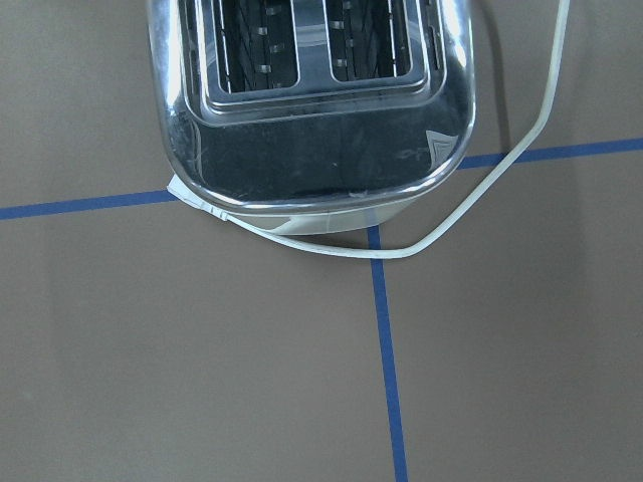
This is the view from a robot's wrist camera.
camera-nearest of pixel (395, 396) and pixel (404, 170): pixel (404, 170)
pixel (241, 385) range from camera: 39.6 cm
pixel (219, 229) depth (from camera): 40.3 cm
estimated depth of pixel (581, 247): 39.5 cm
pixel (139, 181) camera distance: 40.7 cm
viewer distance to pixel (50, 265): 40.5 cm
